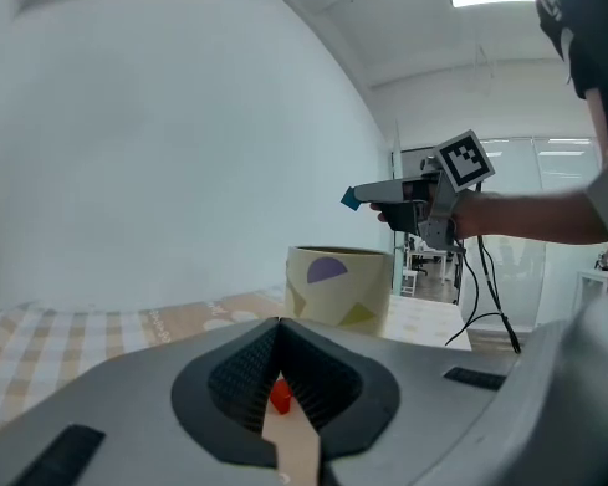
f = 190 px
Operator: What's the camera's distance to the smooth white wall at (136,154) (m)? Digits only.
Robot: 0.302
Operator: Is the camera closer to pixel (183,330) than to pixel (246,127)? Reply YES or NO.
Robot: YES
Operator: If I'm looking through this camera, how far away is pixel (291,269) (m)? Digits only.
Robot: 0.287
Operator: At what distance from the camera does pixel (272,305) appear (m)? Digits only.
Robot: 0.523
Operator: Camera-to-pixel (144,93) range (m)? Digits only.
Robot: 0.279
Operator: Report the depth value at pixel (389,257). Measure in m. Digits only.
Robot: 0.264
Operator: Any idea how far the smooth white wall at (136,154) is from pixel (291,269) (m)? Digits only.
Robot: 0.438
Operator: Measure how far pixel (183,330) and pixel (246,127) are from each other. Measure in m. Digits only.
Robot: 0.623
